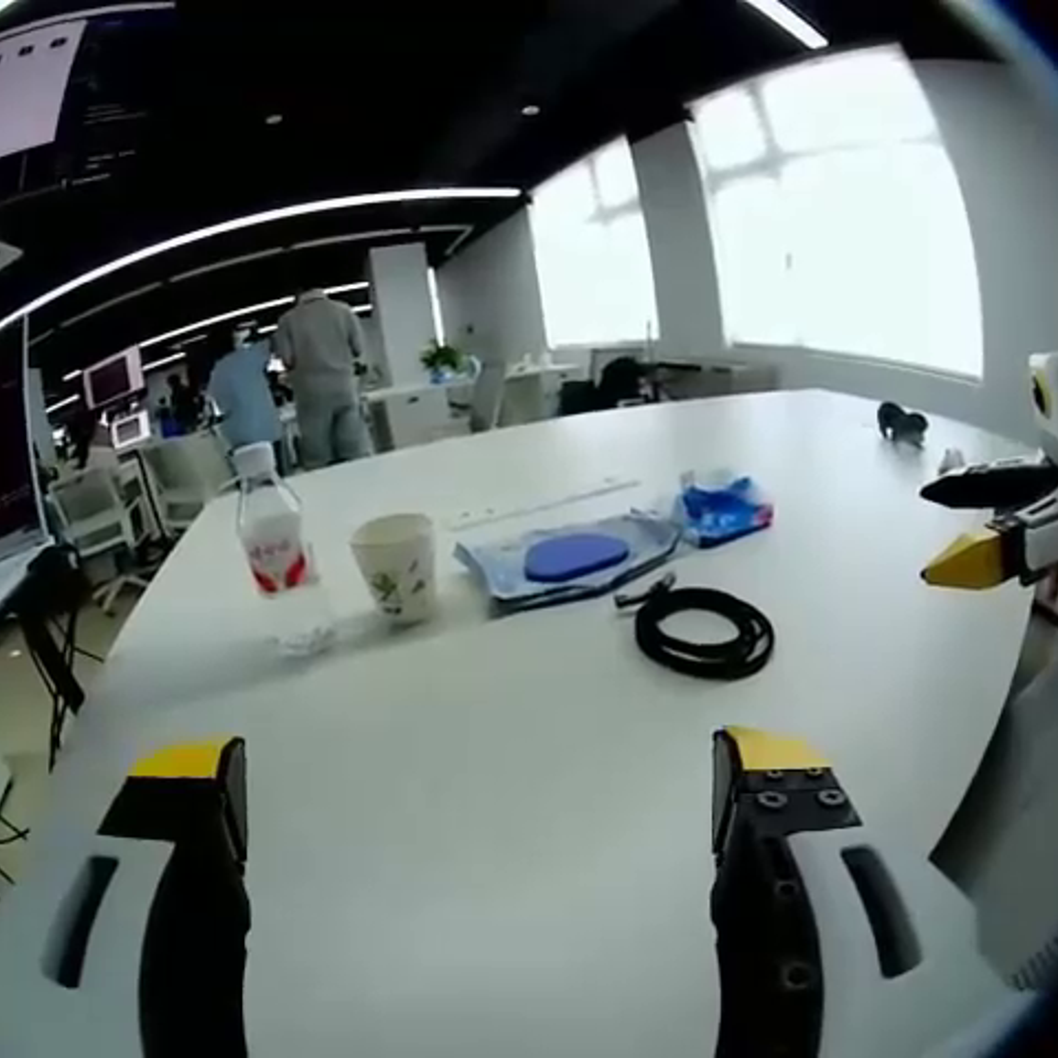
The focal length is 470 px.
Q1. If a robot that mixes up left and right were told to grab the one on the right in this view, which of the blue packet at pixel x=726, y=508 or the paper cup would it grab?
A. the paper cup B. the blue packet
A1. A

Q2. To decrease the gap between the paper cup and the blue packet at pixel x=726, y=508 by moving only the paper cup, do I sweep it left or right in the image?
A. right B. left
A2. A

